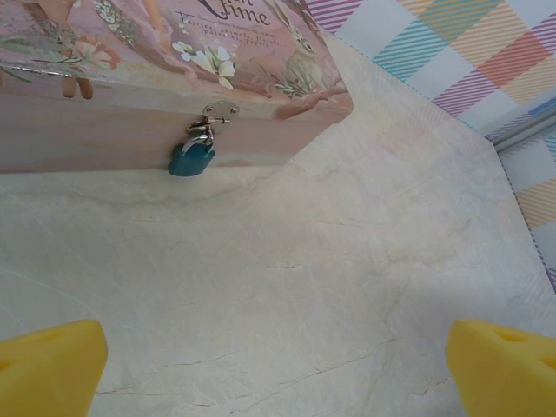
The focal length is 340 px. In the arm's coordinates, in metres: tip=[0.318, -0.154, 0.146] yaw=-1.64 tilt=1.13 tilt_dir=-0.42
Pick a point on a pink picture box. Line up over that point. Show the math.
Pink picture box: at (130, 52)
Where the gripper would land: (133, 379)
Offset right in the image ≈ -0.055 m
Offset up in the image ≈ 0.127 m
Image right, in the arm's axes = (cos(yaw), sin(yaw)) = (cos(-1.64), sin(-1.64)) = (-0.069, -0.998)
Image up, in the arm's axes = (-sin(yaw), cos(yaw)) = (0.998, -0.069)
Move = offset right × image right + offset up × image up = -0.055 × (-0.069, -0.998) + 0.127 × (0.998, -0.069) = (0.131, 0.046) m
Target = tip + move = (0.318, -0.154) + (0.131, 0.046) = (0.449, -0.108) m
Distance to move = √(0.131² + 0.046²) = 0.139 m
Already lined up (within 0.02 m)? 0.139 ≥ 0.02, so no
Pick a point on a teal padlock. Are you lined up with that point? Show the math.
Teal padlock: at (191, 159)
Where the gripper would land: (133, 379)
Offset right in the image ≈ -0.001 m
Offset up in the image ≈ 0.123 m
Image right, in the arm's axes = (cos(yaw), sin(yaw)) = (cos(-1.64), sin(-1.64)) = (-0.069, -0.998)
Image up, in the arm's axes = (-sin(yaw), cos(yaw)) = (0.998, -0.069)
Move = offset right × image right + offset up × image up = -0.001 × (-0.069, -0.998) + 0.123 × (0.998, -0.069) = (0.123, -0.007) m
Target = tip + move = (0.318, -0.154) + (0.123, -0.007) = (0.441, -0.161) m
Distance to move = √(0.123² + (-0.007)²) = 0.123 m
Lined up (within 0.02 m)? 0.123 ≥ 0.02, so no
